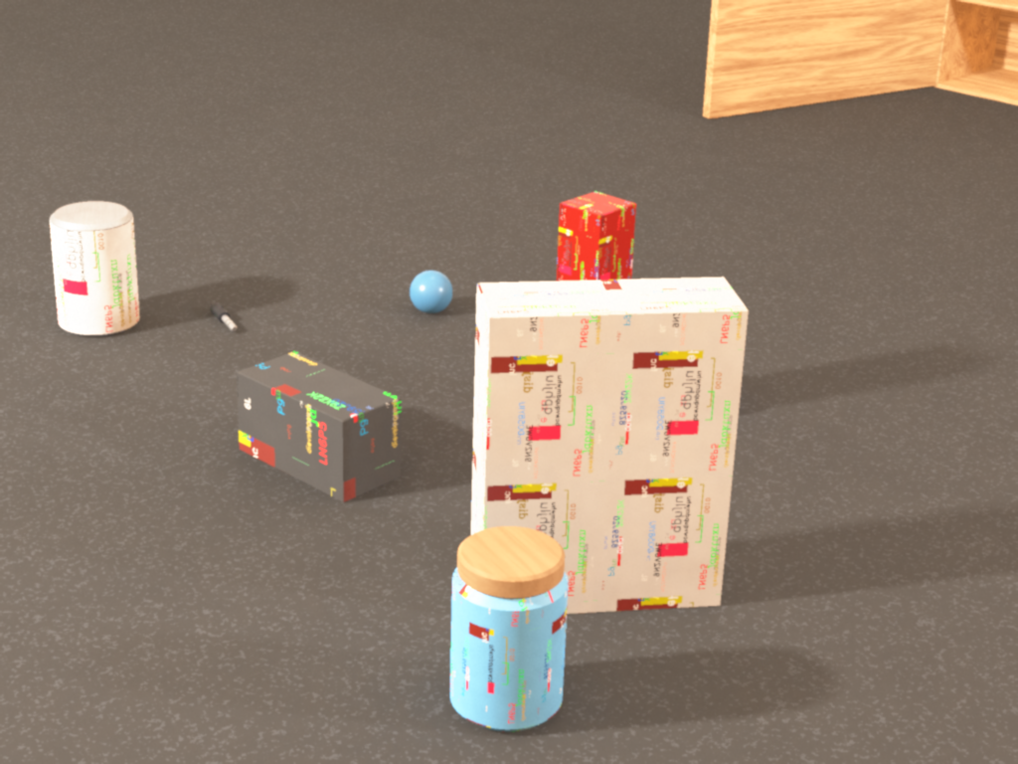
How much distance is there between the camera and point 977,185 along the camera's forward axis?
2.070m

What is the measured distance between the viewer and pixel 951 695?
1.074 meters

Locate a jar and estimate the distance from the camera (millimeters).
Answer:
(508,628), 988 millimeters

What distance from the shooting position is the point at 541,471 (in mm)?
1099

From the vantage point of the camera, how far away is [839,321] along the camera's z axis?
1.649 m

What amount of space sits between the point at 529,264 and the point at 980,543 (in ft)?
2.159

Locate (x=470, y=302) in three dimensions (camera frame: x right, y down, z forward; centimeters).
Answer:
(-3.8, -7.8, 166.5)

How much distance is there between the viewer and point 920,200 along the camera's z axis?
2008mm

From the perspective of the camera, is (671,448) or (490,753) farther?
(671,448)

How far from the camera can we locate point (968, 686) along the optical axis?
42.67 inches

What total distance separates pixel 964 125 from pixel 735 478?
3.807 ft

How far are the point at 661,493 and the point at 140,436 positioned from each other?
1.566 ft

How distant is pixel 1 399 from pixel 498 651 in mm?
625

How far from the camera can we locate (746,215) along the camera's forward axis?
1.938 metres

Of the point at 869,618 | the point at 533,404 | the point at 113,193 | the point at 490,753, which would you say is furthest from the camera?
the point at 113,193

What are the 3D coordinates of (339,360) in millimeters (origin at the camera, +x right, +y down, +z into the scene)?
(-153, -19, 1526)

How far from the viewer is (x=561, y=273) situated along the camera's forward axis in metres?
1.368

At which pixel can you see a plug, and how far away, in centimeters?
[223, 315], 159.3 centimeters

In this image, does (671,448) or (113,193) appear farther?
(113,193)
